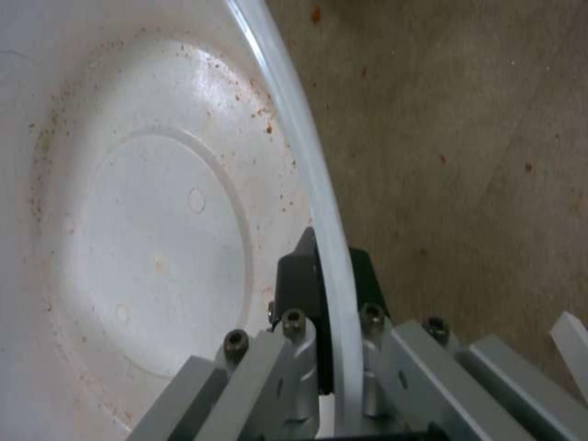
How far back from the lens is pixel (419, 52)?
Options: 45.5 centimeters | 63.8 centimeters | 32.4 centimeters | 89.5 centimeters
63.8 centimeters

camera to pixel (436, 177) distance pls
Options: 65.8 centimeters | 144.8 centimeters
65.8 centimeters

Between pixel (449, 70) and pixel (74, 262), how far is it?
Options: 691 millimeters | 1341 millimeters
691 millimeters

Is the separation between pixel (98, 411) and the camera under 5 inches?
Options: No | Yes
No

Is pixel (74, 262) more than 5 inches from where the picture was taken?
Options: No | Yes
Yes

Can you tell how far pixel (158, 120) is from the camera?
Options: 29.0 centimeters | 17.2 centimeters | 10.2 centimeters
17.2 centimeters

